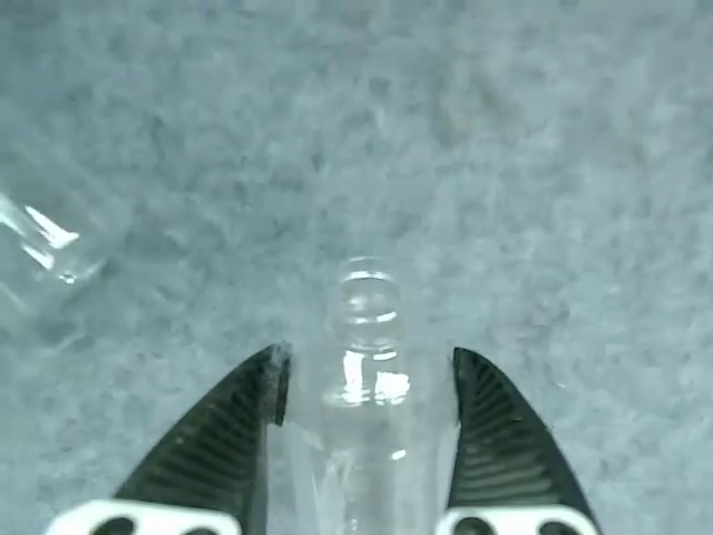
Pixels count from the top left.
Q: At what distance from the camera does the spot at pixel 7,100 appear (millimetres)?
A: 144 millimetres
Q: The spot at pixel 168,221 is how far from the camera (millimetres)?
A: 154 millimetres
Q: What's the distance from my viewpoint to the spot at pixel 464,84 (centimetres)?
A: 15.1 centimetres
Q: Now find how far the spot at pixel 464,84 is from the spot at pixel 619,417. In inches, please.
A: 5.0 inches
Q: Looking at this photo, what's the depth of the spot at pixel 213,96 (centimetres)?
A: 14.7 centimetres
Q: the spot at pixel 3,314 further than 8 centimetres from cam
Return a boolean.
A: true
